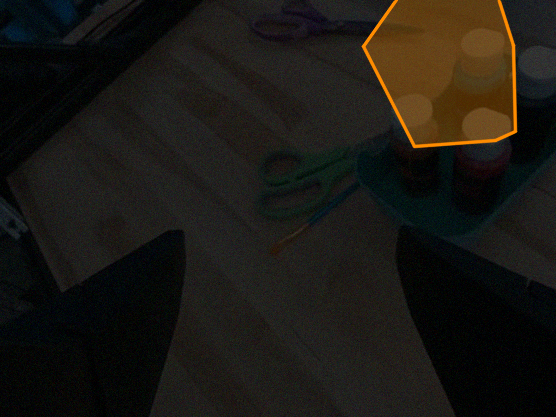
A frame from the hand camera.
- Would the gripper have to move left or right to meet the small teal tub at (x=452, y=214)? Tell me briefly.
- Right, judging by the image.
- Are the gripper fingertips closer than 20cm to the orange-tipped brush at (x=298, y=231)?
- nope
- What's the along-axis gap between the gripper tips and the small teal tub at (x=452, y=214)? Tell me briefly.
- Still 20.7cm.
